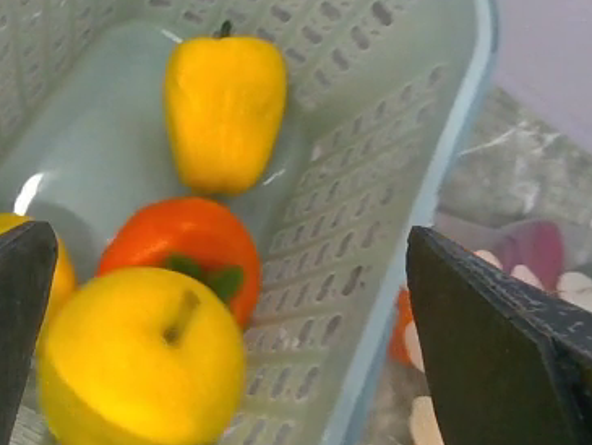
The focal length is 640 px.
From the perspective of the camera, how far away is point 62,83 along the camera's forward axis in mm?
358

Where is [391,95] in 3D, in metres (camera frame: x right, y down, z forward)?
(0.050, -0.067, 0.332)

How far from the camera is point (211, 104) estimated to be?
1.090 ft

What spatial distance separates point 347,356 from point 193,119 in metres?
0.162

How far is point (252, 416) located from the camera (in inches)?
10.28

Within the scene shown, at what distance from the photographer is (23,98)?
1.034 ft

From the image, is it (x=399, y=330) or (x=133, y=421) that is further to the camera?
(x=399, y=330)

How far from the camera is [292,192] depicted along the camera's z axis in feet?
1.325

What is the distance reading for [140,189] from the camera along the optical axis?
0.371 metres

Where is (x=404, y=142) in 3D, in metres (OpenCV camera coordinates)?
(0.050, -0.037, 0.293)

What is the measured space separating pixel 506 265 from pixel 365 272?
18.6 cm

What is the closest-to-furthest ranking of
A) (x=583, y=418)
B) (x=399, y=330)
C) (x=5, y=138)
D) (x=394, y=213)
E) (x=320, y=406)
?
(x=583, y=418)
(x=320, y=406)
(x=394, y=213)
(x=5, y=138)
(x=399, y=330)

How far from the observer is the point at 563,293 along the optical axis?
0.409 m

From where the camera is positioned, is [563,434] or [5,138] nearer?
[563,434]

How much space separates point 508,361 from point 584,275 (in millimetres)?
374

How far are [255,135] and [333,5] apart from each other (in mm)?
83

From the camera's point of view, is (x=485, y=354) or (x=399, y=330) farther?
(x=399, y=330)

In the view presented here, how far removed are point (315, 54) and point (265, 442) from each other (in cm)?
22.6

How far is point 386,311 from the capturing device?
9.12 inches

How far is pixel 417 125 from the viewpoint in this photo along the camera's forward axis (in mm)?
289

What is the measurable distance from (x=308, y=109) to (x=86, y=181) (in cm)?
14.6

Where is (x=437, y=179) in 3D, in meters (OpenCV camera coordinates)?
(0.055, -0.017, 0.255)

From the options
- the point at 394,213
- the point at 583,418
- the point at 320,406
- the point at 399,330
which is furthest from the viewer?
the point at 399,330
